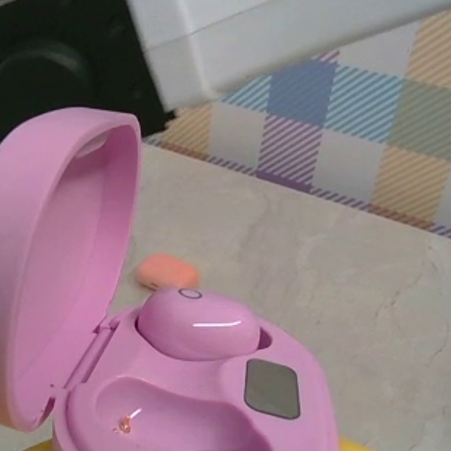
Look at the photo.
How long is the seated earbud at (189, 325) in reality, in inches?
0.8 inches
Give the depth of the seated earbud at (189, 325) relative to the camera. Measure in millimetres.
92 millimetres
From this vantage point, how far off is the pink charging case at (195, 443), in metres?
0.077 metres
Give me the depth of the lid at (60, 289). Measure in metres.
0.091 metres
